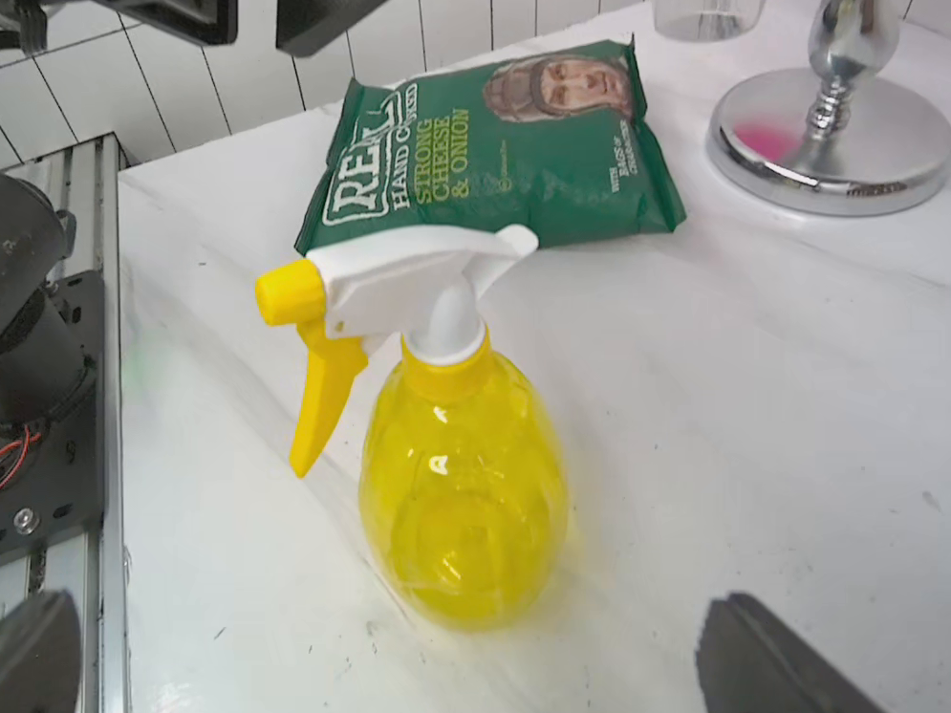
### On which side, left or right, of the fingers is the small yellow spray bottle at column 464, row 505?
Right.

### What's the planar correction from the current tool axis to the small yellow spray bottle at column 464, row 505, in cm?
2.5 centimeters right, then 9.2 centimeters down.

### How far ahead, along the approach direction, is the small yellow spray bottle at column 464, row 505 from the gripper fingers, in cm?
11.1 centimeters.

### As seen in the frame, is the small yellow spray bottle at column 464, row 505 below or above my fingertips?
Above.

